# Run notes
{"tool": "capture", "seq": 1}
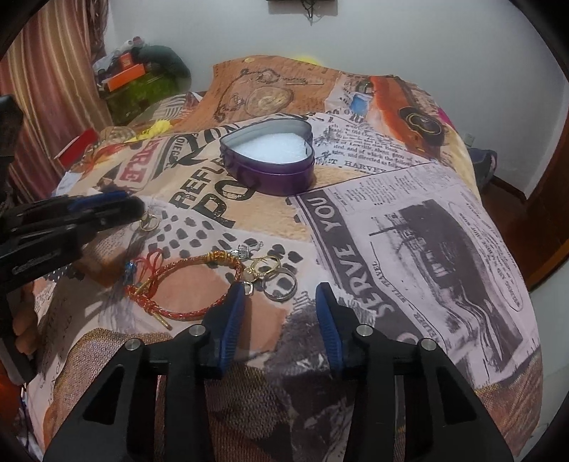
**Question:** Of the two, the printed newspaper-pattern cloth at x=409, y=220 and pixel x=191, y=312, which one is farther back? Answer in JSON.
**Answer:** {"estimate": "printed newspaper-pattern cloth at x=409, y=220"}

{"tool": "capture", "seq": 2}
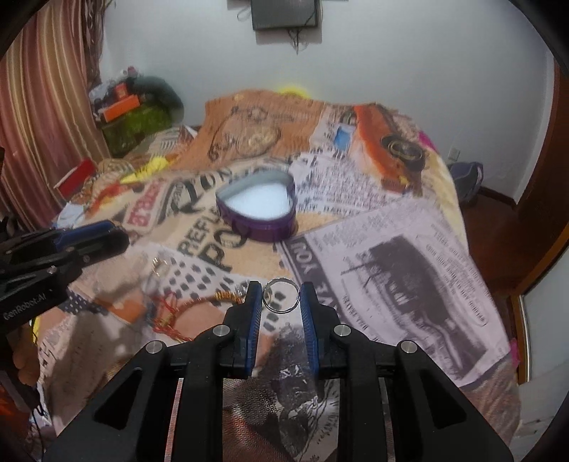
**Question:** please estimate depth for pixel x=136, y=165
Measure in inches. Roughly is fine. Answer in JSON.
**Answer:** {"estimate_in": 34}

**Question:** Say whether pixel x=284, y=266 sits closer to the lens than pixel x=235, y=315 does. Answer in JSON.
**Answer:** {"estimate": false}

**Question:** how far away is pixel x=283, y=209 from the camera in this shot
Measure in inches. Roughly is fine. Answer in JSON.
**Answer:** {"estimate_in": 10}

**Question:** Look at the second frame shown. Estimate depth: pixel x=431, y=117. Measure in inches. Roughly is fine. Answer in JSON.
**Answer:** {"estimate_in": 40}

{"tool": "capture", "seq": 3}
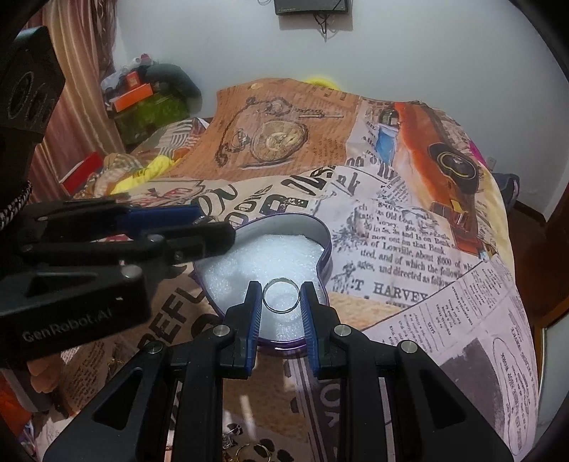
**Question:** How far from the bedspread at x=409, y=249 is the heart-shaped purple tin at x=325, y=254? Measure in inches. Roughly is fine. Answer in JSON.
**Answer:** {"estimate_in": 3}

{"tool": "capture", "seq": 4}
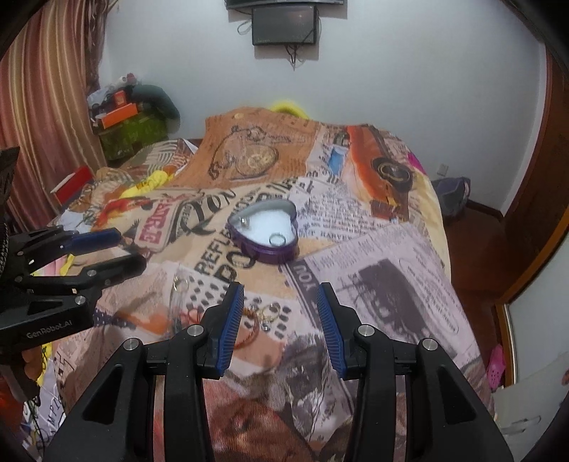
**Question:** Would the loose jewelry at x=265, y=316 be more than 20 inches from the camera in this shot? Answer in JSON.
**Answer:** {"estimate": false}

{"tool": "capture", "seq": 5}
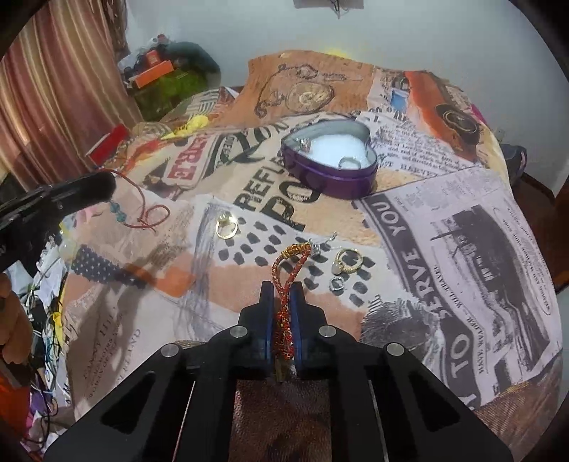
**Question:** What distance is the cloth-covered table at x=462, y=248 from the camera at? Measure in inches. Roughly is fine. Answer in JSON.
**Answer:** {"estimate_in": 5}

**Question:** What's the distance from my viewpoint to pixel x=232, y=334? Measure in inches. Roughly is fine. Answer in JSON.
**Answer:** {"estimate_in": 3}

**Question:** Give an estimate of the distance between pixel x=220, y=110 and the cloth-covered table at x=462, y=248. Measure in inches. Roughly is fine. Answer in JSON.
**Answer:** {"estimate_in": 40}

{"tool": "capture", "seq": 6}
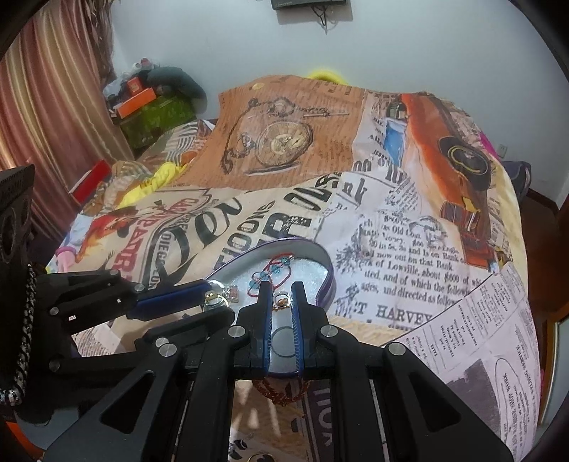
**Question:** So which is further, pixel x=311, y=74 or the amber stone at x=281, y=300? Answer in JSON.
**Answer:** {"estimate": "pixel x=311, y=74"}

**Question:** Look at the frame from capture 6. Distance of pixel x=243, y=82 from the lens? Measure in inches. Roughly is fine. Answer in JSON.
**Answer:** {"estimate_in": 46}

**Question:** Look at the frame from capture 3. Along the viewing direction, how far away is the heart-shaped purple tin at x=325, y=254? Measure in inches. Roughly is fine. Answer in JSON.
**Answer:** {"estimate_in": 6}

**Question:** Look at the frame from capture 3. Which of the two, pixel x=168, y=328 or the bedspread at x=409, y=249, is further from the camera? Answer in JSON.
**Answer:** {"estimate": "bedspread at x=409, y=249"}

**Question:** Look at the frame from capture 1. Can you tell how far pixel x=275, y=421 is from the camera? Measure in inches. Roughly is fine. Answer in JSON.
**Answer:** {"estimate_in": 3}

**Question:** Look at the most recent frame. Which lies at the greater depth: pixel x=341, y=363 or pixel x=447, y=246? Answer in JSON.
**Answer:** {"estimate": "pixel x=447, y=246"}

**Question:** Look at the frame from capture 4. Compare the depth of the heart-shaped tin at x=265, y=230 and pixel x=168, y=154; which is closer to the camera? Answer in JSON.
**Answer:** {"estimate": "heart-shaped tin at x=265, y=230"}

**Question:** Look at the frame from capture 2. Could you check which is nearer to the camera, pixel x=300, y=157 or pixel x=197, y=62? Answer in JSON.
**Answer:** {"estimate": "pixel x=300, y=157"}

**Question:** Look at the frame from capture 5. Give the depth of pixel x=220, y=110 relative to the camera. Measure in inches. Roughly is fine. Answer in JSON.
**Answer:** {"estimate_in": 34}

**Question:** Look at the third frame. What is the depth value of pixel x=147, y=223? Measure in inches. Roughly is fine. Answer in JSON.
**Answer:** {"estimate_in": 5}

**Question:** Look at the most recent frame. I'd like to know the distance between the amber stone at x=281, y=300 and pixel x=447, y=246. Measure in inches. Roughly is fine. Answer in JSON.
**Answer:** {"estimate_in": 6}

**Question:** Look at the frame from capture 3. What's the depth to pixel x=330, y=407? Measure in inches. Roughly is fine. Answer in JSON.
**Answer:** {"estimate_in": 4}

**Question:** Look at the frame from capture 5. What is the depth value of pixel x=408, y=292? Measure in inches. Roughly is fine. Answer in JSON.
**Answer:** {"estimate_in": 5}

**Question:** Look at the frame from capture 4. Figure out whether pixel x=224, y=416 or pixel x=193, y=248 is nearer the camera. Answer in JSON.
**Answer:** {"estimate": "pixel x=224, y=416"}

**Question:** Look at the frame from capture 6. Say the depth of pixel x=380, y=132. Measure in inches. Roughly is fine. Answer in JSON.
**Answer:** {"estimate_in": 15}

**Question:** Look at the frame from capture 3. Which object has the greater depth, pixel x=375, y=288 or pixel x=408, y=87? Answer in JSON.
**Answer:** {"estimate": "pixel x=408, y=87"}

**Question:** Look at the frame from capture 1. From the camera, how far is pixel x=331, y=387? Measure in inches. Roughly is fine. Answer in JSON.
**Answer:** {"estimate_in": 3}

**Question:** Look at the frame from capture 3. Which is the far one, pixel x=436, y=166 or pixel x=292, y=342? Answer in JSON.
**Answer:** {"estimate": "pixel x=436, y=166"}

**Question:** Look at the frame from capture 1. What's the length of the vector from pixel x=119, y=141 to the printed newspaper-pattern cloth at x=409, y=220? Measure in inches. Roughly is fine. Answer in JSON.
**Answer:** {"estimate_in": 40}

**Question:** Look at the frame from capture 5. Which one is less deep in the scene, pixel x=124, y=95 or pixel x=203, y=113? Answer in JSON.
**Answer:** {"estimate": "pixel x=203, y=113"}

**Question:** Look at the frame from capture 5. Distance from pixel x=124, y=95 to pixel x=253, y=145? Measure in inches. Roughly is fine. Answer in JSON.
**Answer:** {"estimate_in": 68}

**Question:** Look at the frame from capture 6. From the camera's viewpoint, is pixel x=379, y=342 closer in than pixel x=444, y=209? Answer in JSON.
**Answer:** {"estimate": true}

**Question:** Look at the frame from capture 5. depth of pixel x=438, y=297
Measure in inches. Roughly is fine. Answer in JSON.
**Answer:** {"estimate_in": 5}

